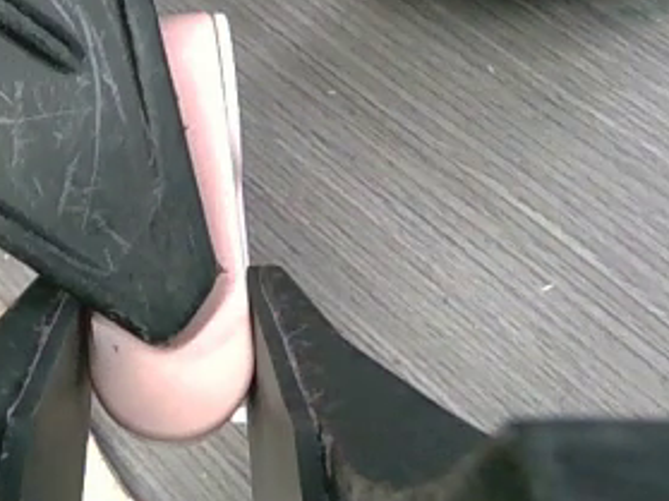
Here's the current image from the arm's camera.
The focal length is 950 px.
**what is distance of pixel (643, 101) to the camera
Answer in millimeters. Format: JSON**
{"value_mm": 272}

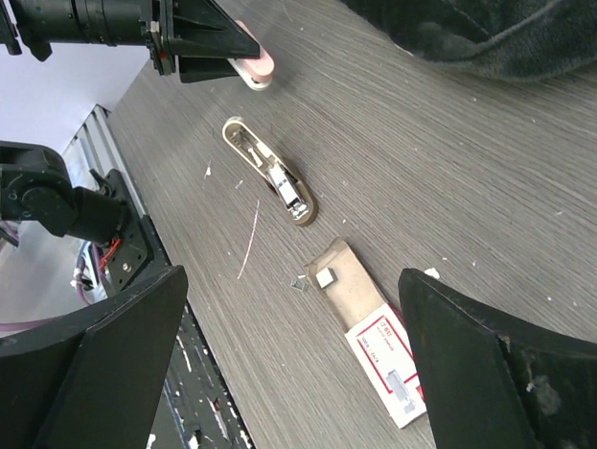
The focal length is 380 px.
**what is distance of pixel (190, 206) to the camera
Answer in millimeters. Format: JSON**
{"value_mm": 432}

